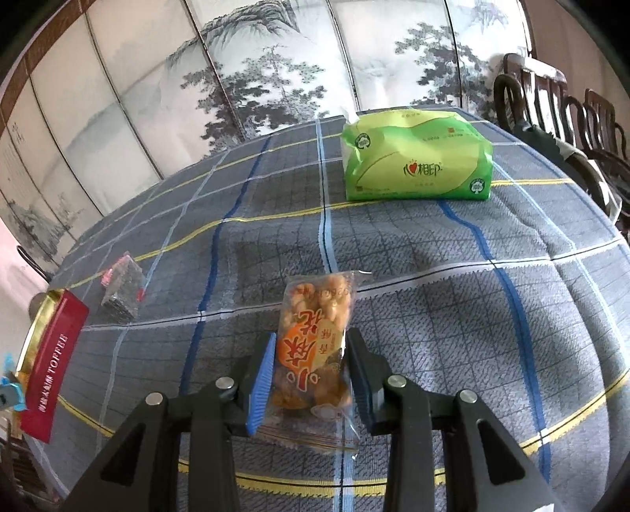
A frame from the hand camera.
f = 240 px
Prompt: How far does the surface at x=402, y=125 sit from the surface at x=277, y=220 (mm)? Tell me briefly.
Response: Straight line: 142 mm.

Prompt: Depth comparison between the surface at x=189, y=355 and the surface at x=277, y=220: which is farther? Answer in a sentence.
Response: The surface at x=277, y=220 is the farther one.

Prompt: Camera distance of the surface at x=129, y=264 (mm)? Answer in a sentence.
Response: The camera is 204 mm from the surface at x=129, y=264.

Prompt: Depth estimate for the surface at x=293, y=416, please. (Unit: mm) Answer in a sentence.
Response: The surface at x=293, y=416 sits about 98 mm away.

